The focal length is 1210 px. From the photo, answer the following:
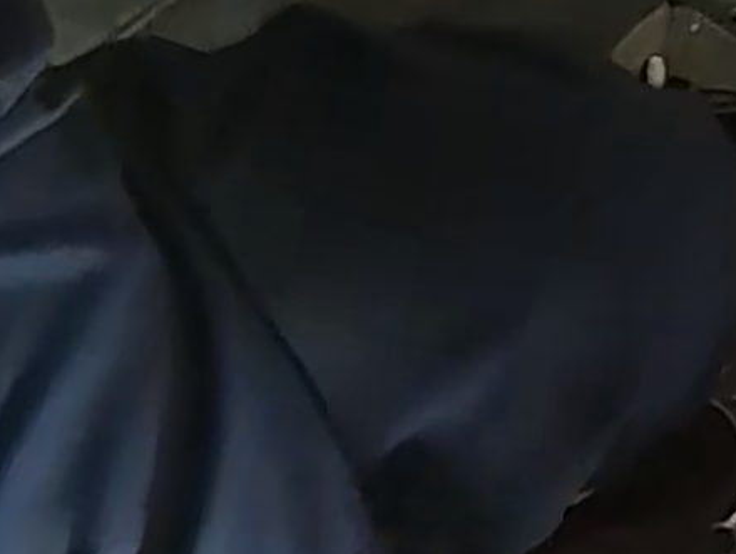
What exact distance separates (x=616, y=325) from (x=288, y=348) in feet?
0.305

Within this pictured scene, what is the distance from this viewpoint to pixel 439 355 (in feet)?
1.137

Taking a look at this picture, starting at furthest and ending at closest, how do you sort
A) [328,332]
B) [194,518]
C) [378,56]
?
[378,56], [328,332], [194,518]

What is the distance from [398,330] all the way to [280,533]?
0.219 feet

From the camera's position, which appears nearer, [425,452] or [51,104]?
[51,104]

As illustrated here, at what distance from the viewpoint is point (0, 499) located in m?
0.297

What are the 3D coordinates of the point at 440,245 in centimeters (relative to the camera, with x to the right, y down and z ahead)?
(2.1, -0.9, 35.1)

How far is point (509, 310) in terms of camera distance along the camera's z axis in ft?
1.119

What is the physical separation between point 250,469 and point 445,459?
6.7cm

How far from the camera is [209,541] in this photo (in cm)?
30.5

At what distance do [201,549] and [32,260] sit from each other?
3.23 inches

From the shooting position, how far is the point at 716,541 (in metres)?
0.830

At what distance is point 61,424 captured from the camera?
0.990 feet

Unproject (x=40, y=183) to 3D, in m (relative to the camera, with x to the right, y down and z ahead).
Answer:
(-0.084, -0.024, 0.319)

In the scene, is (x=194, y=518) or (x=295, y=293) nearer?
(x=194, y=518)

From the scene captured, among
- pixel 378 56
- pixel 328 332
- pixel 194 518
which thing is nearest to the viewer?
pixel 194 518

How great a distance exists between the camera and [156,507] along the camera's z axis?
303 millimetres

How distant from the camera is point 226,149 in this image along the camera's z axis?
359 millimetres

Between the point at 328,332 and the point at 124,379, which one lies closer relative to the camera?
the point at 124,379

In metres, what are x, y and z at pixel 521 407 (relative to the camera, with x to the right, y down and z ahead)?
(0.044, 0.038, 0.349)

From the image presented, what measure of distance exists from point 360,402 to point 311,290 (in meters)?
0.035

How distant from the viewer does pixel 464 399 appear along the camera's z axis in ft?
1.148
